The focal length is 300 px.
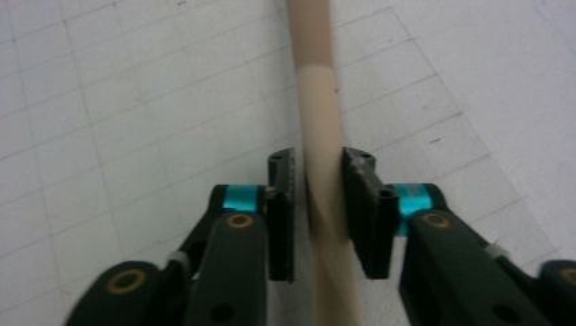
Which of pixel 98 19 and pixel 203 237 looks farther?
pixel 98 19

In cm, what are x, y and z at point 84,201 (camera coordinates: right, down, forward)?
(-7.9, 1.5, 11.4)

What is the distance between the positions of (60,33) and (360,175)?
0.505 ft

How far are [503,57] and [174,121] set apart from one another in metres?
0.143

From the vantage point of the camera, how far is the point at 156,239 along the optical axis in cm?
10.9

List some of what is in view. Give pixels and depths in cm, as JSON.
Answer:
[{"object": "long utensil", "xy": [314, 88], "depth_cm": 10.0}]

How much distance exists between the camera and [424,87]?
12.3cm

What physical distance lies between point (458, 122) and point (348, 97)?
0.045 metres

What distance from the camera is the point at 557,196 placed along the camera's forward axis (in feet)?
0.356

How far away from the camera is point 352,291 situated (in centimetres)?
8.6

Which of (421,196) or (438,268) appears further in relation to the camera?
(421,196)

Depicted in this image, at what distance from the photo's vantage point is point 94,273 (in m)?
0.106

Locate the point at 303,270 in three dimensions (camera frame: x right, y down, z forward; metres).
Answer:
(0.005, 0.037, 0.100)

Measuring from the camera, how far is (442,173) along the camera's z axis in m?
0.112

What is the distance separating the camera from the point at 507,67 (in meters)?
0.125

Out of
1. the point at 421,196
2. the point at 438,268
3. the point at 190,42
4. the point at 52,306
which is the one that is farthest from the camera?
the point at 190,42

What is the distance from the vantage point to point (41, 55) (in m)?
0.135

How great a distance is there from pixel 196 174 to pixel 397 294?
8.5cm
